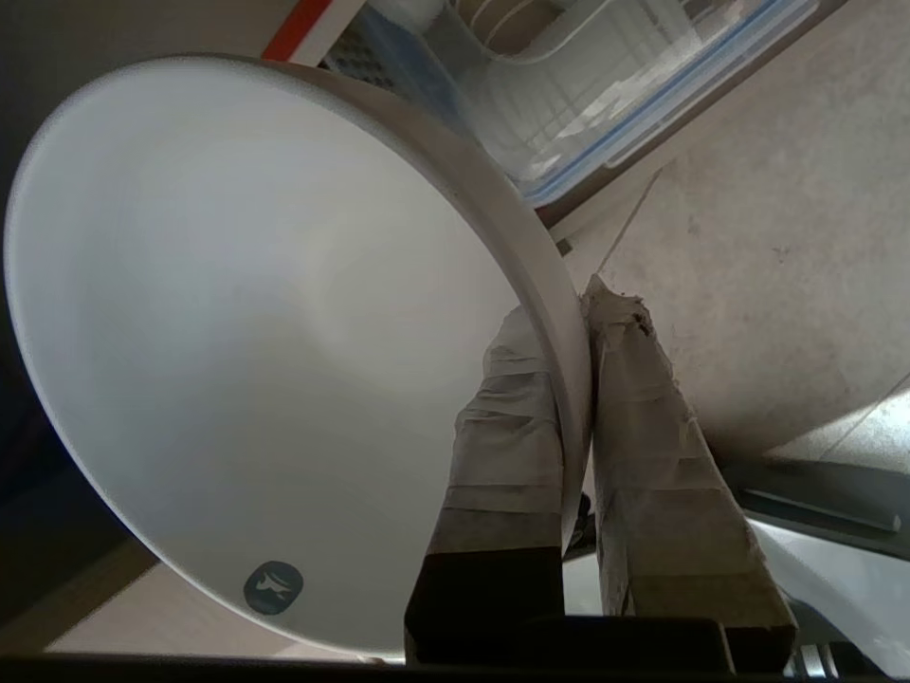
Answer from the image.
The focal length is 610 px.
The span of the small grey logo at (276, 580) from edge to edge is 1.1 cm.
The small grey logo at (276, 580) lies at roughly 12.8 cm from the camera.
